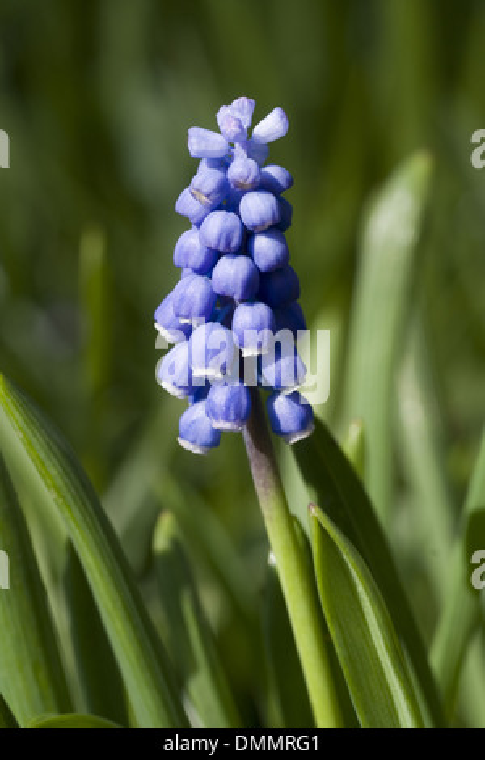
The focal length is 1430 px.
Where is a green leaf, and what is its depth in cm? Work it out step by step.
Location: (383, 314)
Endpoints: (380, 515), (413, 156)
Apparent span = √((413 - 380)² + (515 - 156)²) = 361 px
True span ≈ 4.5 cm
Depth = focal length × true span / apparent span = 1430 × 4.5 / 361 = 17.8 cm
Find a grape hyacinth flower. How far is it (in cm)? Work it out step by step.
Location: (248, 340)
Endpoints: (219, 112), (316, 723)
Apparent span = √((316 - 219)² + (723 - 112)²) = 619 px
True span ≈ 5.4 cm
Depth = focal length × true span / apparent span = 1430 × 5.4 / 619 = 12.5 cm
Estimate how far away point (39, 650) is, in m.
0.138
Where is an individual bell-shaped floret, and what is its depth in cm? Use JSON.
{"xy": [212, 351], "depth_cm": 12.3}
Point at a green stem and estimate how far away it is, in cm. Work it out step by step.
Location: (293, 570)
Endpoints: (254, 388), (332, 725)
Apparent span = √((332 - 254)² + (725 - 388)²) = 346 px
True span ≈ 3.2 cm
Depth = focal length × true span / apparent span = 1430 × 3.2 / 346 = 13.2 cm
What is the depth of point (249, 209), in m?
0.121
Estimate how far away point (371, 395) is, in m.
0.174
